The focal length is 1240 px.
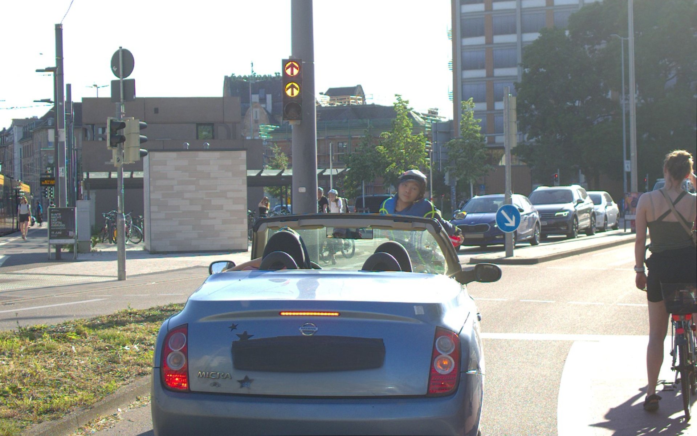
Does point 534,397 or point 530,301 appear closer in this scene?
point 534,397

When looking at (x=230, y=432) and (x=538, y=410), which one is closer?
(x=230, y=432)

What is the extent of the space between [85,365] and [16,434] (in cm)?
279

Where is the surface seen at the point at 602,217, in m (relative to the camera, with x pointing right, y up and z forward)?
(8.39, -0.13, 40.75)

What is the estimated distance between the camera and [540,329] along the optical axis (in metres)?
14.2

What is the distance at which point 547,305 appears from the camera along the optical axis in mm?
17114

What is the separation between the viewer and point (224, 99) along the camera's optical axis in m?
72.5

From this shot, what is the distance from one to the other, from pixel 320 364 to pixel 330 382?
110mm

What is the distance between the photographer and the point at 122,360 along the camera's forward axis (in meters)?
10.4

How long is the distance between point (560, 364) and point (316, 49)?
21.9 ft

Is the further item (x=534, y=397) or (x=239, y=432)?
(x=534, y=397)

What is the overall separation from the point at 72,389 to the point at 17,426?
1501 mm

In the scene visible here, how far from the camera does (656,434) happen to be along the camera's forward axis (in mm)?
8098

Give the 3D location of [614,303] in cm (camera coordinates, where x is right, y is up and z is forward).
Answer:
(377, -125, 1746)

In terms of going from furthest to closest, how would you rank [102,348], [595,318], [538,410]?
[595,318]
[102,348]
[538,410]

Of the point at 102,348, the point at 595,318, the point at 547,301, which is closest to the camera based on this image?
the point at 102,348

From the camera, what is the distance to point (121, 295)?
807 inches

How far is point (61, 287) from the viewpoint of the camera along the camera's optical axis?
880 inches

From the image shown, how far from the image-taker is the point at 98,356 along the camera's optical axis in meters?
10.6

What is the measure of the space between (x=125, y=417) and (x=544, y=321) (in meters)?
7.58

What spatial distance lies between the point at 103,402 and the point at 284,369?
9.93ft

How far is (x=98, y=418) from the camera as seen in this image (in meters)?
8.12

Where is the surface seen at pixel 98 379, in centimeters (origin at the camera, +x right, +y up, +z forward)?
(-188, -125, 946)
